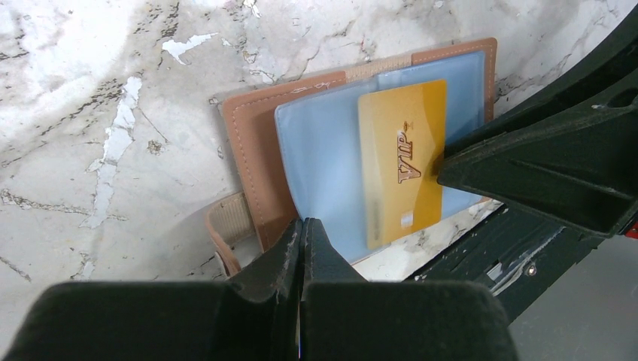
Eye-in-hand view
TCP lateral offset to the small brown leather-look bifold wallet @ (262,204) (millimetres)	20 to the left
